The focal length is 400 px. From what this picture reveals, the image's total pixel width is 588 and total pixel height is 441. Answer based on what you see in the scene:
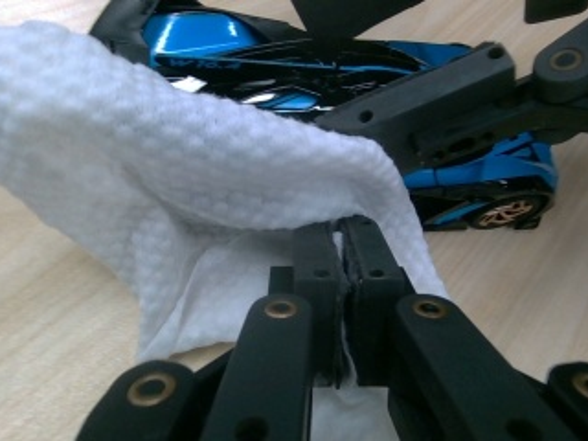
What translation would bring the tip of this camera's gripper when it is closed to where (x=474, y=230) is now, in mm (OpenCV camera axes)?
(52, -3, 24)

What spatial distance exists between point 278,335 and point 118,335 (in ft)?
0.188

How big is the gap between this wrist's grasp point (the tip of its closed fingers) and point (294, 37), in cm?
6.1

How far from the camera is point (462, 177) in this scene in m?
0.114

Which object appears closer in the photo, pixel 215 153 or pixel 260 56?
pixel 215 153

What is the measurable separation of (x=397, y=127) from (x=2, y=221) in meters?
0.098

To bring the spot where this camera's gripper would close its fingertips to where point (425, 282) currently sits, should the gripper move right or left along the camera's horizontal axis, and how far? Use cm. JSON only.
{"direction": "right", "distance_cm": 2.1}

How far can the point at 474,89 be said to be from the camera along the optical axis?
7.7 cm

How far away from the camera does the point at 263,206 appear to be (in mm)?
76

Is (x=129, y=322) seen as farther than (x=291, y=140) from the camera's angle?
Yes

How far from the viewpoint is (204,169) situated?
0.213ft

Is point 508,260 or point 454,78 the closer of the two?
point 454,78

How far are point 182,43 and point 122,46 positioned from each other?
0.017 metres

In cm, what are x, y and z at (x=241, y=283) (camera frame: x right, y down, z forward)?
(-1.2, 1.5, 9.3)

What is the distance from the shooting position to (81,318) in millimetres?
93

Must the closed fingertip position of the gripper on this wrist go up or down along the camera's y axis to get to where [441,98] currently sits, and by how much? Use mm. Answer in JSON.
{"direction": "up", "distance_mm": 30}

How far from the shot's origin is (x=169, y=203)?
0.071 metres

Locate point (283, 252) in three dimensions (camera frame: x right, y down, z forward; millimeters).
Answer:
(-3, 8, 98)

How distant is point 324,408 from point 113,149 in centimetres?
6.4

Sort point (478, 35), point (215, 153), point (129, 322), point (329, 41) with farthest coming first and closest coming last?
1. point (478, 35)
2. point (329, 41)
3. point (129, 322)
4. point (215, 153)

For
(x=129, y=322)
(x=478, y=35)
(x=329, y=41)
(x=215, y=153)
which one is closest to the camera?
(x=215, y=153)

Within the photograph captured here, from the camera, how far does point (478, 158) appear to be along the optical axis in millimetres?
118

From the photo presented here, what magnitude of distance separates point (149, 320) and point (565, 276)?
13.5 centimetres

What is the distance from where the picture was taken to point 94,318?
9.3 cm

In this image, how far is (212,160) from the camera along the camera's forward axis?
0.064m

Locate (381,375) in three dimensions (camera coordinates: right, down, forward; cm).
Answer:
(1.5, 2.7, 6.8)

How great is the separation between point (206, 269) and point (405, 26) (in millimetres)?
159
